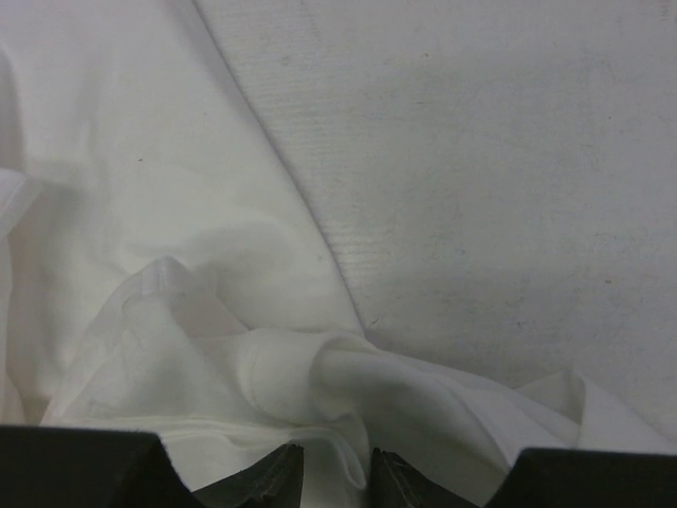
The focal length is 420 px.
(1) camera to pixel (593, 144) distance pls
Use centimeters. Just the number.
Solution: 17.6
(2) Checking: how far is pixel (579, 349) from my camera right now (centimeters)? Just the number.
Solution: 17.1
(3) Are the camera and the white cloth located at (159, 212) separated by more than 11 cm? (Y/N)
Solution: Y.
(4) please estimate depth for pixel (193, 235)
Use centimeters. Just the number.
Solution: 18.4
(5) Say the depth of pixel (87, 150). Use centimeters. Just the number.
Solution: 19.1
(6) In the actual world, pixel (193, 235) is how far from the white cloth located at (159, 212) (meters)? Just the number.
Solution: 0.019
